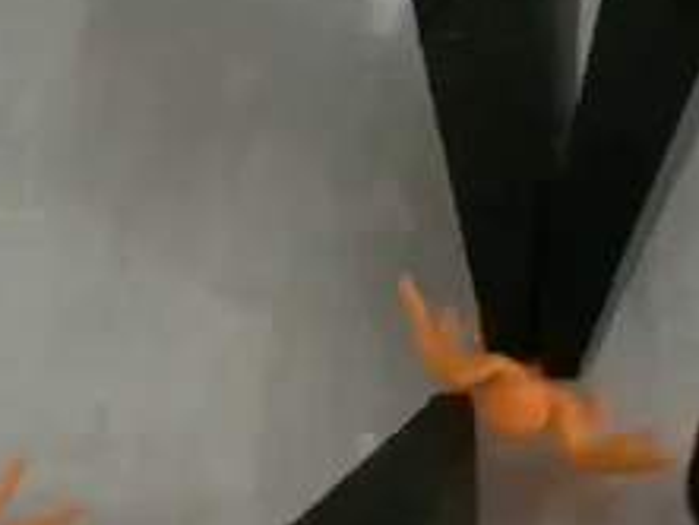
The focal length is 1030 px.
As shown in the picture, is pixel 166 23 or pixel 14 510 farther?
pixel 166 23

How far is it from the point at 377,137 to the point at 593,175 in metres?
0.039

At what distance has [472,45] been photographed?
0.098m

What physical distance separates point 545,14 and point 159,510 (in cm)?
6.2

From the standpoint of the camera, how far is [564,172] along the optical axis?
10.1 centimetres

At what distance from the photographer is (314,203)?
0.125 m

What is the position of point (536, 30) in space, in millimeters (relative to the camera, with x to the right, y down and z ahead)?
(18, -22, 96)

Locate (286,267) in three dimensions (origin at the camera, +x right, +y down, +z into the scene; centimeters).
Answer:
(-0.7, 0.1, 12.1)

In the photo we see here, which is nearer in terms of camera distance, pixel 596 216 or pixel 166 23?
pixel 596 216

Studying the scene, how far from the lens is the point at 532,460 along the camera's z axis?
0.347ft

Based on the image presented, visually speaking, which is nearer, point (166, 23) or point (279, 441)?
point (279, 441)

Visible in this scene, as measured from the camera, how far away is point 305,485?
0.107 m

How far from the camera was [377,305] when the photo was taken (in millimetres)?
117

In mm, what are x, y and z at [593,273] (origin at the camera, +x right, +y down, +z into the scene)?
(25, 1, 102)

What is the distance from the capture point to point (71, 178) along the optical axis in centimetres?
13.1

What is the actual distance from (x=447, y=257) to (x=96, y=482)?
4.5cm

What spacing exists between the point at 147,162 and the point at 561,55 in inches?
2.17

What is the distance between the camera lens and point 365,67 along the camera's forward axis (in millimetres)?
137

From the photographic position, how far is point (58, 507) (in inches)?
4.29
